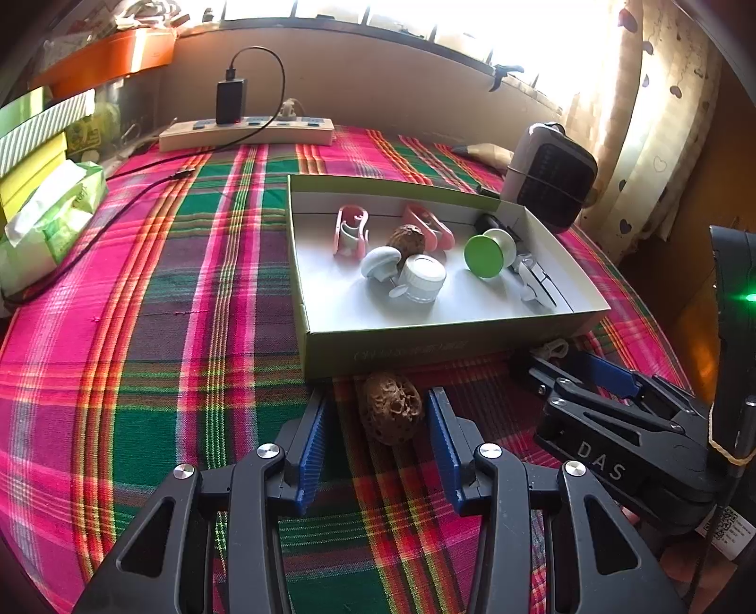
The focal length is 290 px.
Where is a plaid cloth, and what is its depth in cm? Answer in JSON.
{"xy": [158, 357], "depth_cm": 11.6}
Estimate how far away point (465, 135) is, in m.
0.544
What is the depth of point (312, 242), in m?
0.193
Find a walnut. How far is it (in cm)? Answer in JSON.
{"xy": [392, 412], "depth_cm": 10.8}
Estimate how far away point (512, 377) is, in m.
0.160
